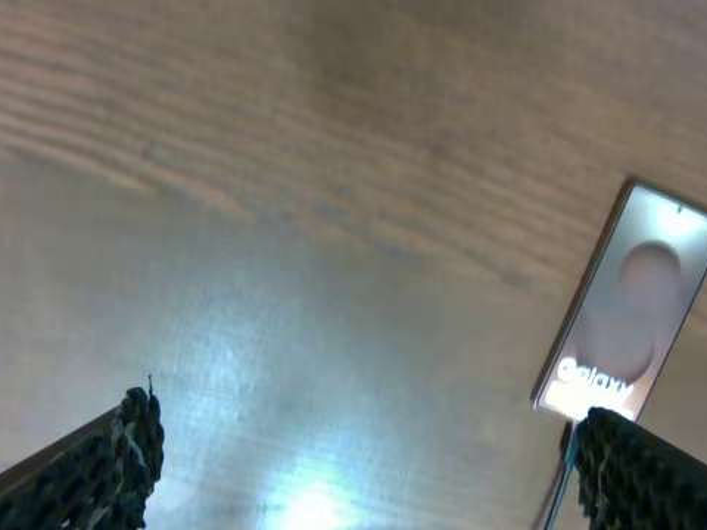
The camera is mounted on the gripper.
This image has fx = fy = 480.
Figure out the distance from the fingertips to the phone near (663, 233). (in millimetres) Format: JSON -> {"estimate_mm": 294}
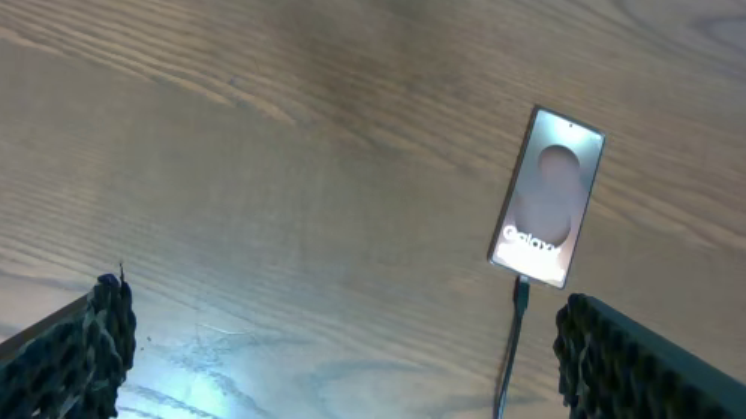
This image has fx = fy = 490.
Figure out the distance from the fingertips to the phone. (in millimetres) Format: JSON -> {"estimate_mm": 420}
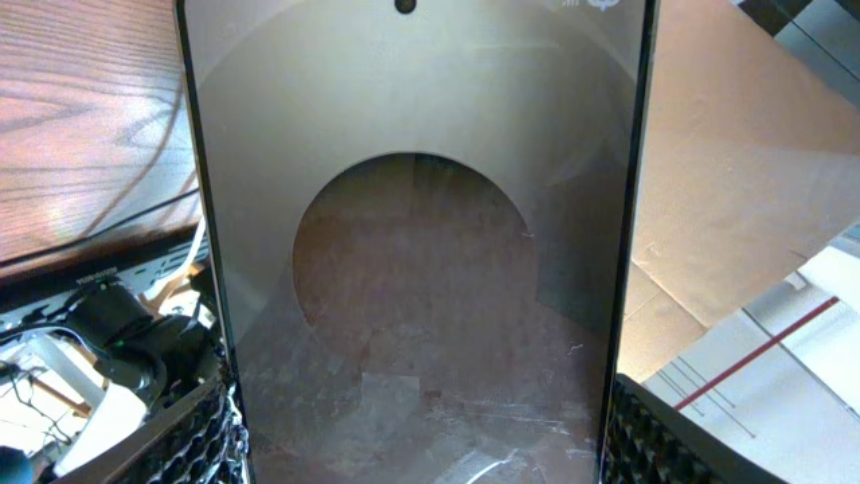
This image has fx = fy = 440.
Figure out the distance from the fingertips to the phone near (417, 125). (in millimetres) Format: JSON -> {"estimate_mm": 57}
